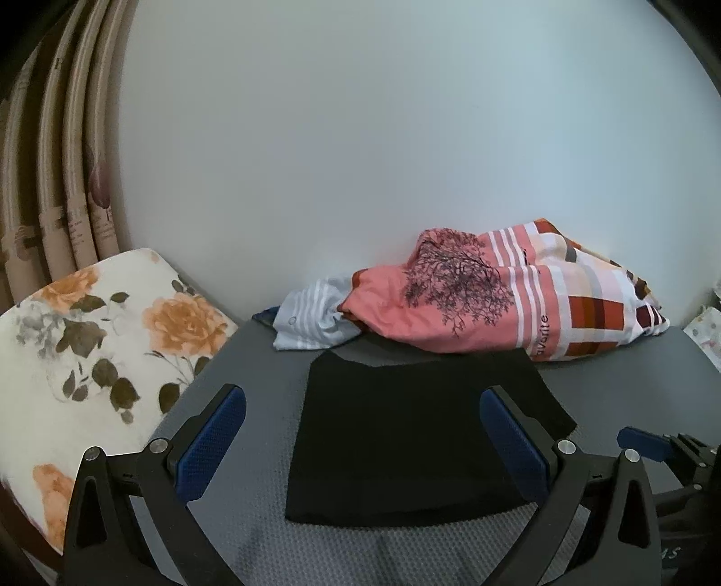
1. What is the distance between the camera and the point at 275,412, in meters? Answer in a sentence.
The point at 275,412 is at a depth of 0.329m.
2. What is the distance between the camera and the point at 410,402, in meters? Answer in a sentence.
The point at 410,402 is at a depth of 0.303m.
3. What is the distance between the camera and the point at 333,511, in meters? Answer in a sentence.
The point at 333,511 is at a depth of 0.194m.
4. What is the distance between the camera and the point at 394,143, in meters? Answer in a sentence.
The point at 394,143 is at a depth of 0.428m.
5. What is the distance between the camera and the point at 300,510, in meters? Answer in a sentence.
The point at 300,510 is at a depth of 0.194m.
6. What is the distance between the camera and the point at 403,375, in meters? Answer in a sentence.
The point at 403,375 is at a depth of 0.346m.
